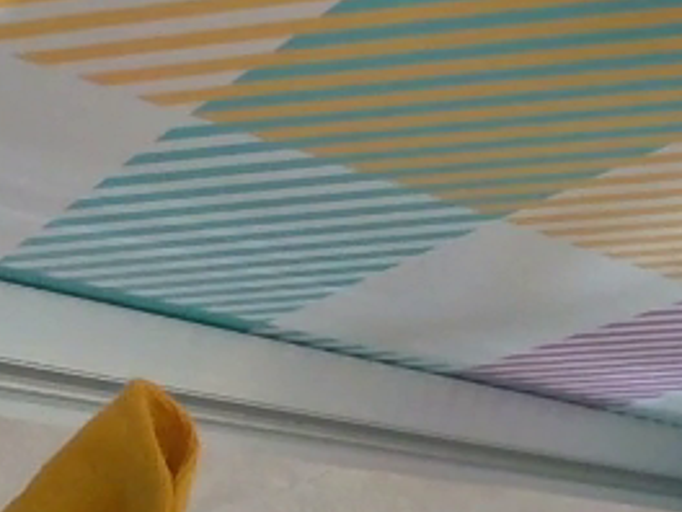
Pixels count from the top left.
For the point at <89, 259> versus the mustard-yellow tee at <114, 487>, closer to the camera is the mustard-yellow tee at <114, 487>.
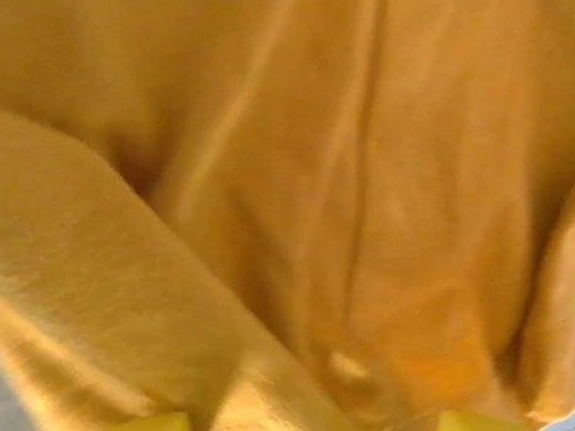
For the bunched yellow cloth at <333, 169> versus the point at <50, 96>, closer to the camera is the point at <50, 96>.
